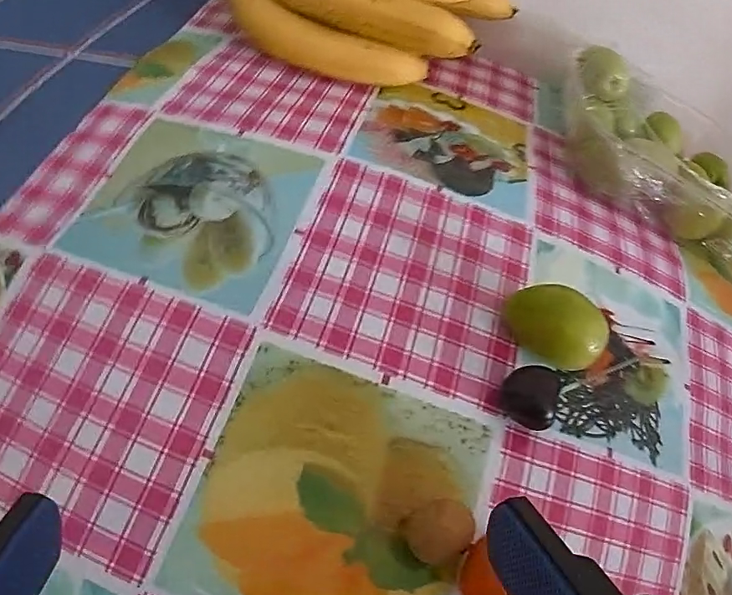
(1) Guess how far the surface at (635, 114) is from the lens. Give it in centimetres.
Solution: ~36.6 cm
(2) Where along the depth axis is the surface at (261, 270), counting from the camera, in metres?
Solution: ~0.247 m
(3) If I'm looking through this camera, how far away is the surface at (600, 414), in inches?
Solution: ~9.6 in
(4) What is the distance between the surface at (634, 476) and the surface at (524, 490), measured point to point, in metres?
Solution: ~0.069 m
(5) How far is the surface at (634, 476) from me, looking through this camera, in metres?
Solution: ~0.227 m
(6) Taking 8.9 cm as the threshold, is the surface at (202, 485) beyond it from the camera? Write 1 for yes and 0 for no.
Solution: 1
